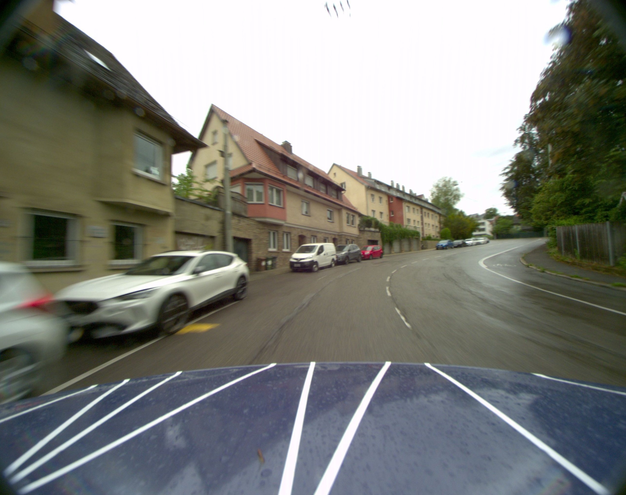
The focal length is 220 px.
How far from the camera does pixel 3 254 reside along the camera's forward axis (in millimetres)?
4727

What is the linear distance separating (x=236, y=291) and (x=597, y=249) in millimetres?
14866

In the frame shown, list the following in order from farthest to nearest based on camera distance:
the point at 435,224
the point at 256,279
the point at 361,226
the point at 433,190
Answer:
the point at 433,190 > the point at 435,224 > the point at 361,226 > the point at 256,279

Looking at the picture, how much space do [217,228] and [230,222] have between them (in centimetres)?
73

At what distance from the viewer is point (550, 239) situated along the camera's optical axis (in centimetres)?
1603

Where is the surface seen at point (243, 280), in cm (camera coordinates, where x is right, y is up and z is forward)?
(-212, -101, 683)

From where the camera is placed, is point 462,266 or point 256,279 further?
point 462,266

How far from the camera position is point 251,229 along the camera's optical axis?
568 inches

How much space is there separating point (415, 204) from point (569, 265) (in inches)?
1639

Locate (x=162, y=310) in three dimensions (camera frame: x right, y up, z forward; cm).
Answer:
(-261, -110, 387)

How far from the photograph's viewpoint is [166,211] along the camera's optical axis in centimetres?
781

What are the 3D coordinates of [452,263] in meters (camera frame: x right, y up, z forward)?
(10.40, -1.17, 16.57)

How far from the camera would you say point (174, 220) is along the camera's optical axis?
9198mm

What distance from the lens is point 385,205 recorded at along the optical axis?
135ft

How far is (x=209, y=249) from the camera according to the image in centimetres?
1116

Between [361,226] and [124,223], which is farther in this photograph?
[361,226]

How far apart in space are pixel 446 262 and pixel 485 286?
9.56 meters

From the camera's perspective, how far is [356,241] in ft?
90.3

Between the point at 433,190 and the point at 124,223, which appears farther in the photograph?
the point at 433,190

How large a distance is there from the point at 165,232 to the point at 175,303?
5.19 metres

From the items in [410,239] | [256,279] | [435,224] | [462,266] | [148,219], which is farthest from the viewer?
[435,224]

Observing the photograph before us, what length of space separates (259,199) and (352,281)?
8.75 metres

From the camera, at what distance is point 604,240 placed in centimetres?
913
